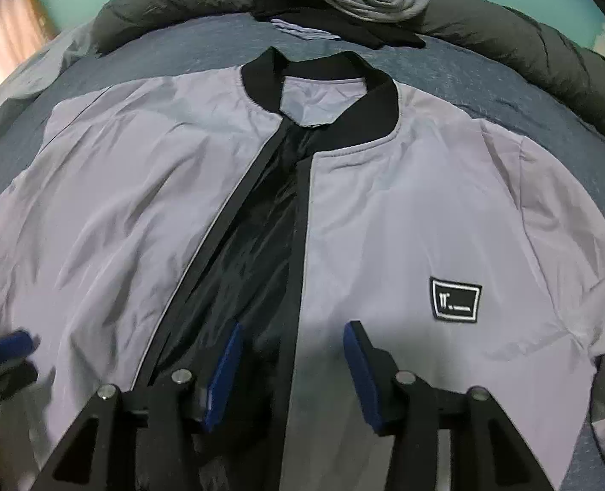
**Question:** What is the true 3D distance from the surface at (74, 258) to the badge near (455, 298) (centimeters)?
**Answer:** 22.5 centimeters.

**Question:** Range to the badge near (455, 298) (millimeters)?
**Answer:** 125 millimeters.

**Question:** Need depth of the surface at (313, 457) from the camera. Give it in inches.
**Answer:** 3.6 inches.

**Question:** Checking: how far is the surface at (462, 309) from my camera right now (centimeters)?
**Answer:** 12.3 centimeters.

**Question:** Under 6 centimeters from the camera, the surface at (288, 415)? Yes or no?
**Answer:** No.

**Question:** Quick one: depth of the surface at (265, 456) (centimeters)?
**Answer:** 9.5 centimeters.

